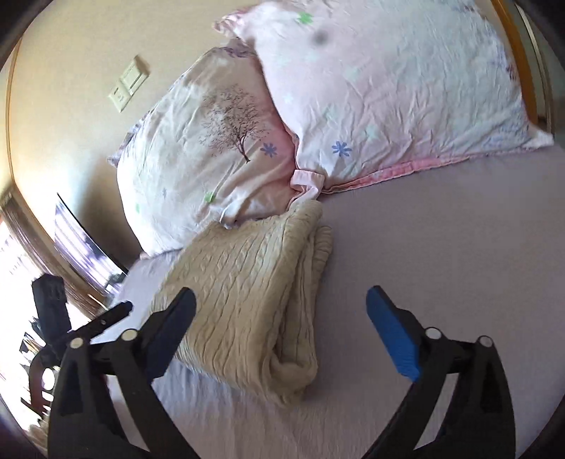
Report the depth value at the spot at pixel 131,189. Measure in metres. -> approximately 0.446 metres
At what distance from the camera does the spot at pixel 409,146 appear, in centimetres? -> approximately 23.7 centimetres
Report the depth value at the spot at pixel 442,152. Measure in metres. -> approximately 0.228 metres
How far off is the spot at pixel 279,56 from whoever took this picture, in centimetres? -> approximately 24.0 centimetres
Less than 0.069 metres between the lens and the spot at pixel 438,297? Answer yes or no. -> no
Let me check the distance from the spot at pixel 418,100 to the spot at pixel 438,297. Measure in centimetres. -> approximately 22.1 centimetres
